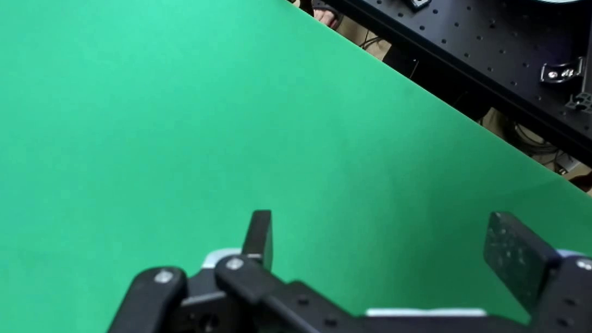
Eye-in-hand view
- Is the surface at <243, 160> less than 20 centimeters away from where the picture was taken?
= No.
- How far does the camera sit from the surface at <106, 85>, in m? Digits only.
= 0.443
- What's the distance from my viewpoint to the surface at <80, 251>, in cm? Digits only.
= 37.9
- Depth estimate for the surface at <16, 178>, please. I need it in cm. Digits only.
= 40.4
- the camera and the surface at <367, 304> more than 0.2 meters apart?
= Yes.
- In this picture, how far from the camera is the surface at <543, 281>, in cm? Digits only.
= 12.0
